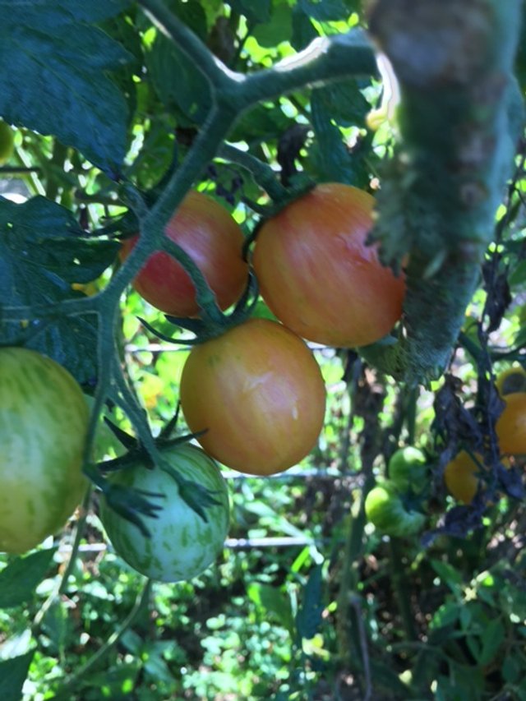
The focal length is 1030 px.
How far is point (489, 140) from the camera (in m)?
0.184
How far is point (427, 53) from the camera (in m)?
0.172
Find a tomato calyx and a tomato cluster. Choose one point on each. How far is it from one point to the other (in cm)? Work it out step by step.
Tomato calyx: pixel (210, 321), depth: about 28.9 cm
Tomato cluster: pixel (256, 354), depth: about 28.4 cm
Difference in the image plane: about 1.6 cm
Depth difference = 28.9 - 28.4 = 0.5 cm
Distance = sqrt(difference in the image plane^2 + depth difference^2) = sqrt(1.6^2 + 0.5^2) = 1.7 cm
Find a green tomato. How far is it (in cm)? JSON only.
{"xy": [174, 520], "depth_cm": 27.3}
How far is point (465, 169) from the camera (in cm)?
18.8
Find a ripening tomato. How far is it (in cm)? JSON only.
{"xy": [327, 269], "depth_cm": 27.4}
